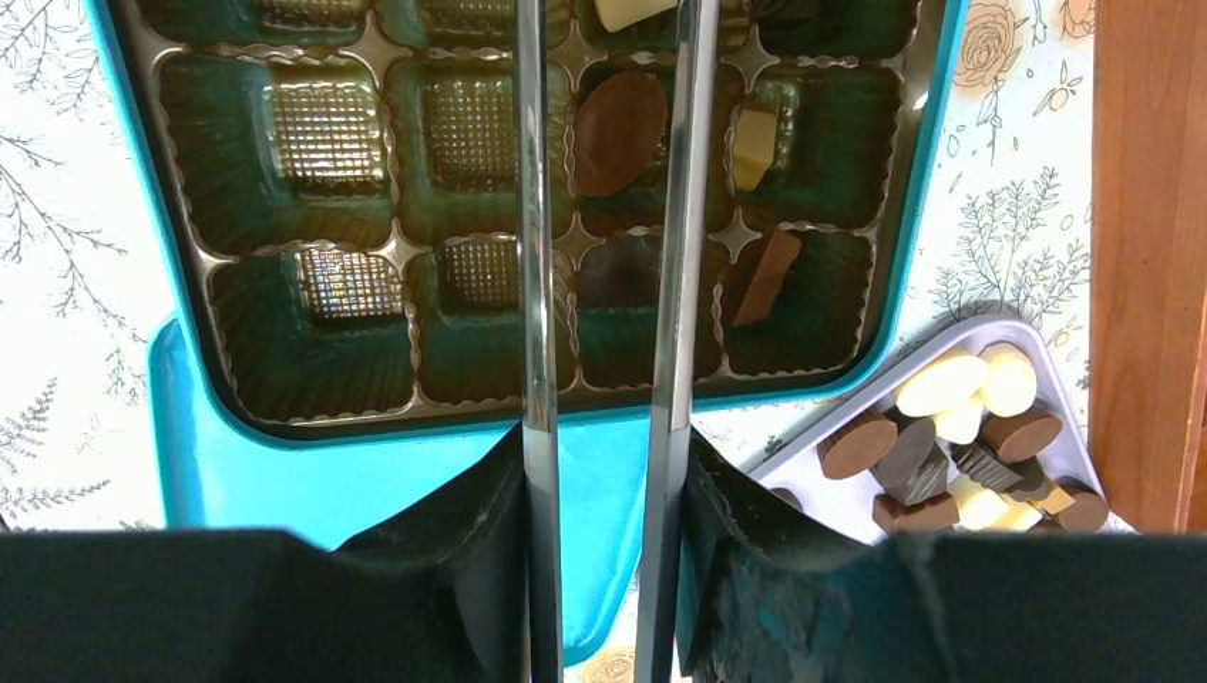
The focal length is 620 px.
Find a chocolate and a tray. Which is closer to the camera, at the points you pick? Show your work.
Chocolate: at (622, 113), depth ≈ 16.6 cm
Tray: at (836, 501), depth ≈ 30.3 cm
Compare the depths: 16.6 < 30.3
Closer to the camera: chocolate
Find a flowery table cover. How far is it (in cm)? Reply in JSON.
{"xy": [1004, 245], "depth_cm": 25.5}
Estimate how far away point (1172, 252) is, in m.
0.231
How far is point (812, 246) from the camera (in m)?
0.188
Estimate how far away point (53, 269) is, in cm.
18.4
